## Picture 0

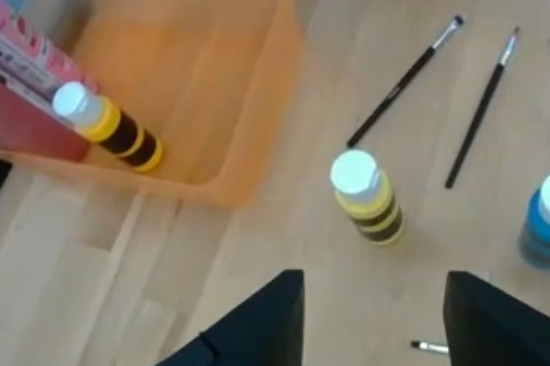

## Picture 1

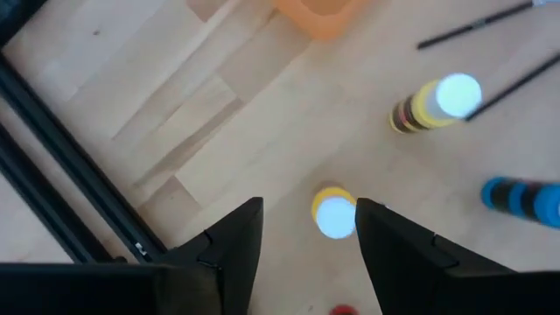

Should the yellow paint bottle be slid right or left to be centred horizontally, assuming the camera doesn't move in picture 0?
left
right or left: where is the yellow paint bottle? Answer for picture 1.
right
